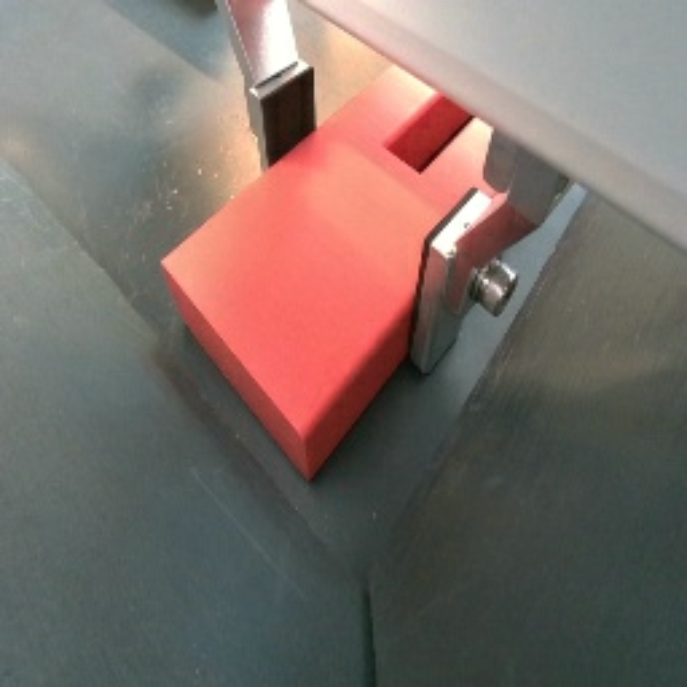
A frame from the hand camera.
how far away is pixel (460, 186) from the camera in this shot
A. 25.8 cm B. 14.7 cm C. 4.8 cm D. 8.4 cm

B

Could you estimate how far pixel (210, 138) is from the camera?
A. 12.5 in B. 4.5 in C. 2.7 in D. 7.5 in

D

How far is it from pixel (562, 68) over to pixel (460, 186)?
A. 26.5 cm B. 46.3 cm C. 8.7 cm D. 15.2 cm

C

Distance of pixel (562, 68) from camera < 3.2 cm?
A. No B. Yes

A

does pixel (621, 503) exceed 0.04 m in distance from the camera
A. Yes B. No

A

